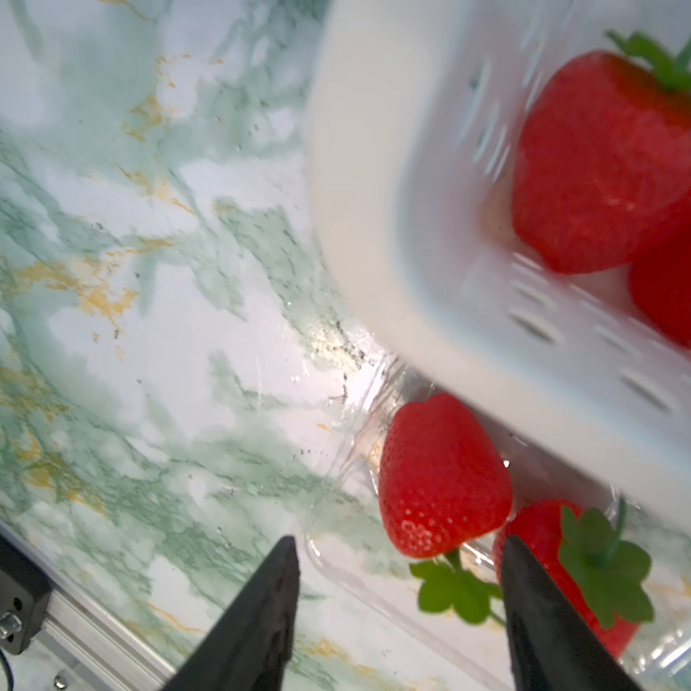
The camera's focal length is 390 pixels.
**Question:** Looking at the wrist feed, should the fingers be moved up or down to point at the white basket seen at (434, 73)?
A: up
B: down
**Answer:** A

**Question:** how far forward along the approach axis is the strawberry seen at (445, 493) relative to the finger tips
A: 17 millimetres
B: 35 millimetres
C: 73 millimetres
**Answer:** A

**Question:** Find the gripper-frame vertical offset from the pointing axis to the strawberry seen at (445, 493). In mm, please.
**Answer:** 4 millimetres up

